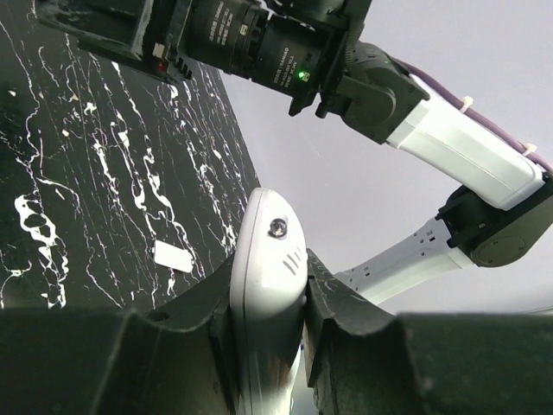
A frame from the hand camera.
the spot at pixel (247, 44) z distance from camera: 10.2 inches.
farthest of the spot at pixel (247, 275) and the spot at pixel (63, 284): The spot at pixel (63, 284).
the spot at pixel (274, 298) to the spot at pixel (144, 80) straight line: 18.5 inches.
depth to the spot at pixel (144, 80): 18.5 inches.
the spot at pixel (274, 298) z-depth: 3.5 inches.
